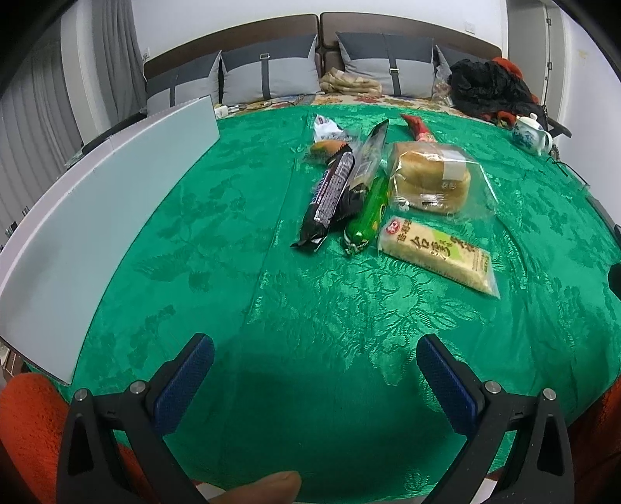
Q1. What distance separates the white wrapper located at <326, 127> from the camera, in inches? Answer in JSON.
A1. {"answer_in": 11.4}

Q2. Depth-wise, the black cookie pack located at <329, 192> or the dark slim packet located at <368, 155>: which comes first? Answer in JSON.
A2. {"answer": "black cookie pack"}

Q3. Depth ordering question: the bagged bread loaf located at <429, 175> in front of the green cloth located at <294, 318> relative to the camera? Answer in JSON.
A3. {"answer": false}

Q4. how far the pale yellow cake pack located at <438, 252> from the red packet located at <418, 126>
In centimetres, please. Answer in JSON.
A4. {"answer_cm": 28.5}

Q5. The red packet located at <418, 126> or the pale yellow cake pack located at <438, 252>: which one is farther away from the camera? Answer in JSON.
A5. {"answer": "red packet"}

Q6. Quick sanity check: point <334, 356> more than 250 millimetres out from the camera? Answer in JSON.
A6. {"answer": false}

